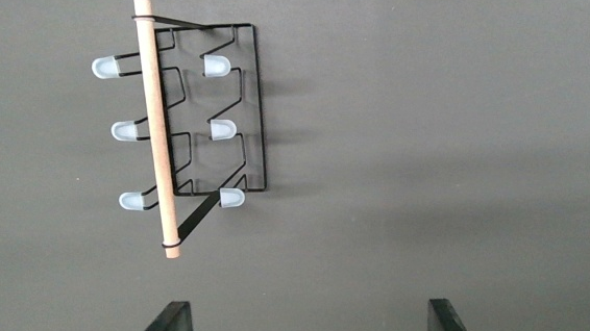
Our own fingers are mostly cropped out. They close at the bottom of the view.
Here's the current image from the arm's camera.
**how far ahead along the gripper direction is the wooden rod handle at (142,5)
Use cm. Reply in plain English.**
For the fingertips to be even with the wooden rod handle at (142,5), the arm must advance 20.7 centimeters.

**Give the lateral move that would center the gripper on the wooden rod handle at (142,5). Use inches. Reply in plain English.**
Laterally, the wooden rod handle at (142,5) lies away from the gripper tips by 6.4 inches to the left.

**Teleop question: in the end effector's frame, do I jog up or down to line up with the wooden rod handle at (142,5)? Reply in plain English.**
For pointing at the wooden rod handle at (142,5), the required vertical shift in the gripper's own frame is up.

